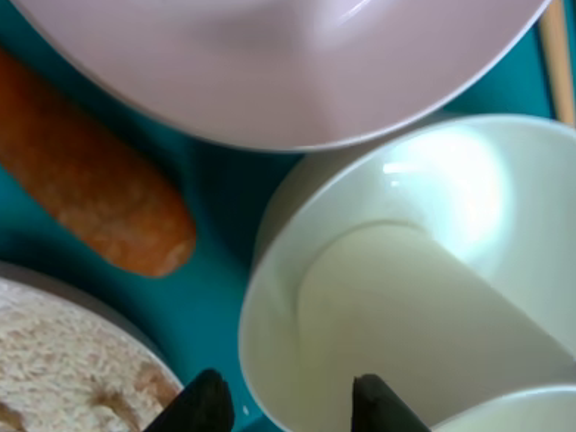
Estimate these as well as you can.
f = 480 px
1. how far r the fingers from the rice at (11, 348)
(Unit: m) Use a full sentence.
The gap between the jaw tips and the rice at (11, 348) is about 0.111 metres.
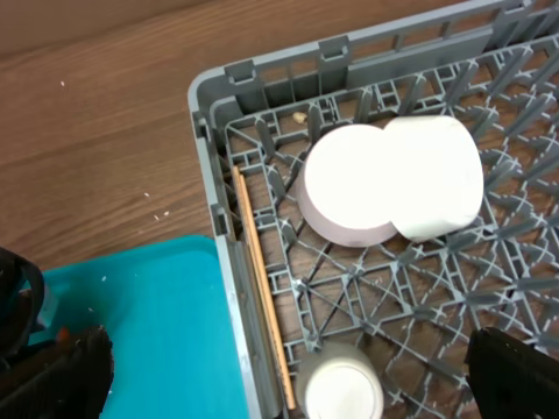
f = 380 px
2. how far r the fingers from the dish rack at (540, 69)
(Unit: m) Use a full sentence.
The gap between the jaw tips and the dish rack at (540, 69) is about 0.448 metres.
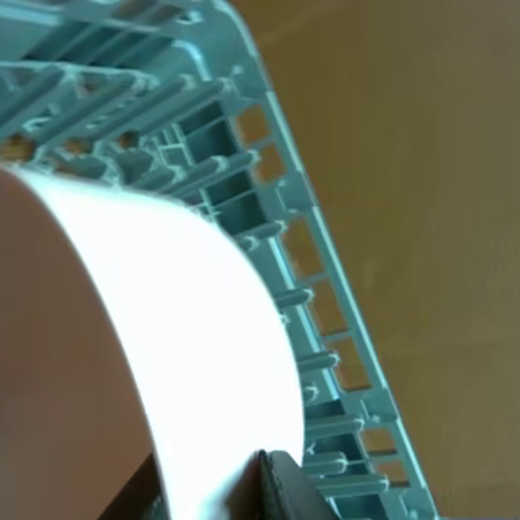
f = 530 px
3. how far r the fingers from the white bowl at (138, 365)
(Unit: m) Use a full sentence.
The gap between the jaw tips and the white bowl at (138, 365) is about 0.030 metres.
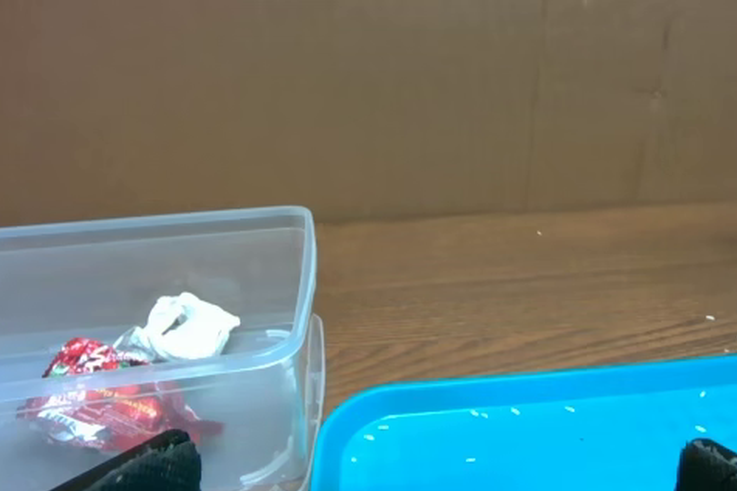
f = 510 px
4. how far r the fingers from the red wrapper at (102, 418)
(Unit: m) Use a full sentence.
The gap between the jaw tips and the red wrapper at (102, 418) is about 0.210 metres.
